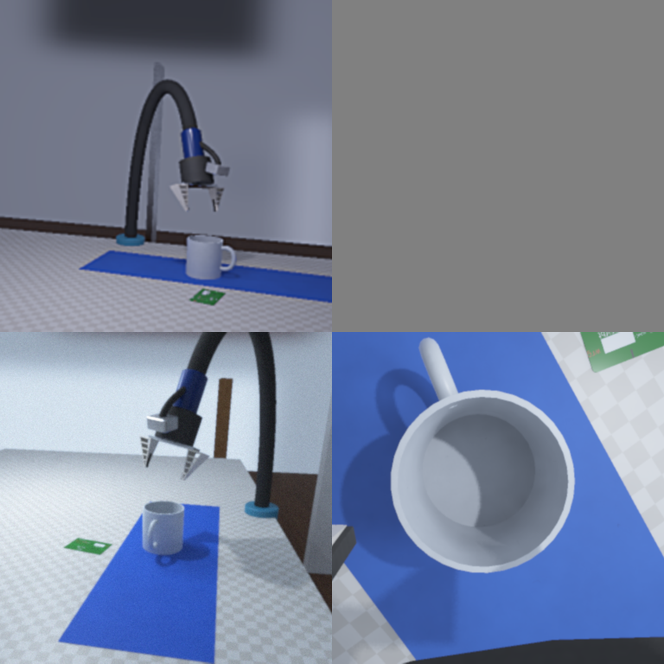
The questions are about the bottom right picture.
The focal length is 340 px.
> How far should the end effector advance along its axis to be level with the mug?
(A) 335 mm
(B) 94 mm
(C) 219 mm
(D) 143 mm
D
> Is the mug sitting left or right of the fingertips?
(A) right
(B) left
B
